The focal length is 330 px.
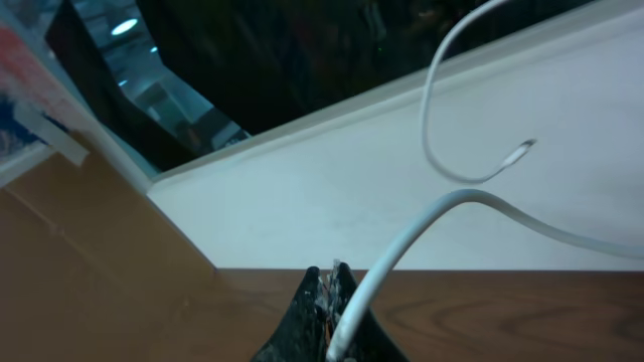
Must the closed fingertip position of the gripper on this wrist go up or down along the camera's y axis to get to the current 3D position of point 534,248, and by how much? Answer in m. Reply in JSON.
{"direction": "down", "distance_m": 0.076}

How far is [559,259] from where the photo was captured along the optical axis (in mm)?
511

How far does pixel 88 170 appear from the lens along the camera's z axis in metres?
0.909

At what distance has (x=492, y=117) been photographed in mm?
423

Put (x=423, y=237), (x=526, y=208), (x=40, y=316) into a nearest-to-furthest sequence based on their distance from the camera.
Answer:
(x=526, y=208), (x=423, y=237), (x=40, y=316)

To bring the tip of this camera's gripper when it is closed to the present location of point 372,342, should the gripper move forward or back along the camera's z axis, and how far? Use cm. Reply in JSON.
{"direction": "back", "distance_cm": 3.8}

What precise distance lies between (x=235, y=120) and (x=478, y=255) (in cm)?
59.6

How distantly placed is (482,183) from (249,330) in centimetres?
63.8

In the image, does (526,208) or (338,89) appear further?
(338,89)

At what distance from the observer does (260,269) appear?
0.992 meters

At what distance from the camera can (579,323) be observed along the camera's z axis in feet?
1.484

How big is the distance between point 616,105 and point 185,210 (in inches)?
38.20

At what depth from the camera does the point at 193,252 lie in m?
1.110

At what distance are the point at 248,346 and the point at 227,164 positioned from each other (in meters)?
0.426

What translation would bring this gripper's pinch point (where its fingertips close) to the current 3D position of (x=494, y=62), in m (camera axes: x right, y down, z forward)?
(0.208, -0.173, 0.289)

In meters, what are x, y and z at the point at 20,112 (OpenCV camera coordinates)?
(-0.753, -0.170, 0.816)

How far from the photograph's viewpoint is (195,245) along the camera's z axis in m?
1.101

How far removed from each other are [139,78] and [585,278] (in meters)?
1.024

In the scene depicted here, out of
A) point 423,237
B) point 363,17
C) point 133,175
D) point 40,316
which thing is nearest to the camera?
point 363,17

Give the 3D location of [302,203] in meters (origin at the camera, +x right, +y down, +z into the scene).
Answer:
(-0.036, 0.052, 0.705)

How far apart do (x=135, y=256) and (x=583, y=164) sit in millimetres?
1079

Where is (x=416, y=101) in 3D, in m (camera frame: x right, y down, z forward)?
(0.135, -0.109, 0.454)

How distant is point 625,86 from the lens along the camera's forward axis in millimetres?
348

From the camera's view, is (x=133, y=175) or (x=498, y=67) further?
(x=133, y=175)

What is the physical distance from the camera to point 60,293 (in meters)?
0.830

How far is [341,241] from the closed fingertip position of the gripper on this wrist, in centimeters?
64.3
